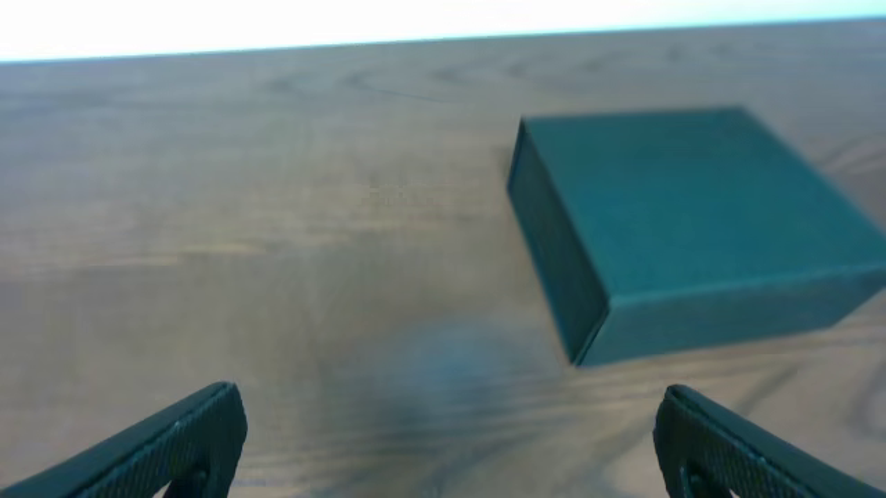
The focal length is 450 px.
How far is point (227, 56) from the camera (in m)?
0.557
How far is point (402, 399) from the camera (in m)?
0.289
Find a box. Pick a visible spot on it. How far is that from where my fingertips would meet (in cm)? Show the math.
Where the fingertips would meet: pixel (441, 408), depth ≈ 9.5 cm
Box: pixel (702, 248), depth ≈ 27.3 cm
Forward = object depth - fingertip depth = 27.3 - 9.5 = 17.8 cm
Right of the fingertips ≈ 15.7 cm
Down from the fingertips ≈ -3.4 cm
Total distance = sqrt(forward^2 + right^2 + down^2) = sqrt(17.8^2 + 15.7^2 + (-3.4)^2) = 24.0 cm
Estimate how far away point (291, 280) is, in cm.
34.4
